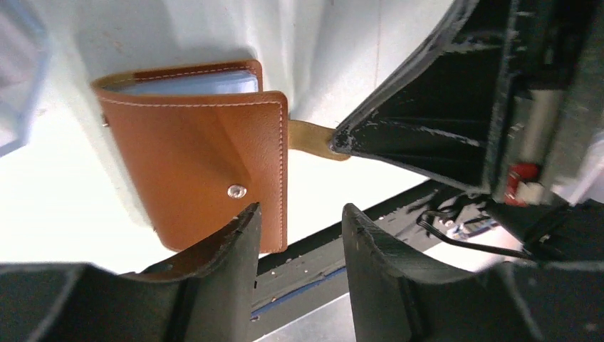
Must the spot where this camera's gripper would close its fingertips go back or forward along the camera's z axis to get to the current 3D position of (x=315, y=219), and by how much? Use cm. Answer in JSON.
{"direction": "forward", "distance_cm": 11.2}

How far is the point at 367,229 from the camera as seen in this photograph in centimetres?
10.7

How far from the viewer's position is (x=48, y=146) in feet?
0.451

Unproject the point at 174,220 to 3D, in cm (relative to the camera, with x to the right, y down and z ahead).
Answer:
(-7.1, 2.7, 16.8)

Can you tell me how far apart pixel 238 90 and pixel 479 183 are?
0.118 metres

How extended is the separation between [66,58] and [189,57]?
4.7 cm

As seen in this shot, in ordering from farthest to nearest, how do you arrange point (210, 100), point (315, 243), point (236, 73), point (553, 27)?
point (315, 243)
point (236, 73)
point (210, 100)
point (553, 27)

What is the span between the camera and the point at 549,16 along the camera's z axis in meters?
0.087

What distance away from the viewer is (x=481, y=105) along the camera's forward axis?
121mm

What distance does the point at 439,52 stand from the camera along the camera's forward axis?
0.111 metres

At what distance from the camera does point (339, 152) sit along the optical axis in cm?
17.3

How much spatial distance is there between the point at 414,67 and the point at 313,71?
6.5 centimetres

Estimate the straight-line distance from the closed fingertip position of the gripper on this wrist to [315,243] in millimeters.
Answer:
142

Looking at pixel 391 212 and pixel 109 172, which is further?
pixel 391 212

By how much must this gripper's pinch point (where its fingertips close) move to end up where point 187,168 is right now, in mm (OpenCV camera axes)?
(-53, -20, -5)

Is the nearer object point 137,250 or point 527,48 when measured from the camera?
point 527,48

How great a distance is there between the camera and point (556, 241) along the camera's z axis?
28.6 centimetres

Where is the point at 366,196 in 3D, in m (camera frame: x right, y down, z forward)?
(0.055, 0.022, 0.271)

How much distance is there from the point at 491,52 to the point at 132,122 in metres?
0.140

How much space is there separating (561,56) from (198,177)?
0.145 meters

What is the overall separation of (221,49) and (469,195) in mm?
309

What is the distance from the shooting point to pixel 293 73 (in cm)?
16.7

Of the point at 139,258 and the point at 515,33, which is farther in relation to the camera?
the point at 139,258

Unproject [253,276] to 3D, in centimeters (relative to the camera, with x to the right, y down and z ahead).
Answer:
(-2.0, 4.3, 12.4)

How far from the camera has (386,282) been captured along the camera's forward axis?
0.229 feet

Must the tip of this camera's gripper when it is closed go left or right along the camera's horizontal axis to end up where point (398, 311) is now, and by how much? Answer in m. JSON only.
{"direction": "right", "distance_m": 0.021}

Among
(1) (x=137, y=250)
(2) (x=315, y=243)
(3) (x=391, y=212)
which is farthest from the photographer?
(3) (x=391, y=212)
